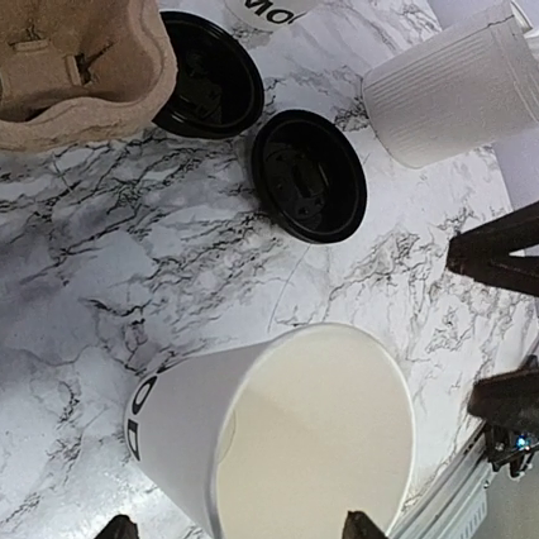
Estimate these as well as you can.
**Question:** Quick one: is the black lid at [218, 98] right or left of the gripper in the frame?
**Answer:** Left

**Question:** Is the cup more than 4 cm from where the gripper's forward line would pass?
**Answer:** No

**Question:** In the wrist camera image, which vertical direction is the cup from the black lid? Reply with down or up.
**Answer:** Down

**Question:** Destination is the cup. Moving the black lid there: closer to the camera or farther from the camera?
**Answer:** Closer

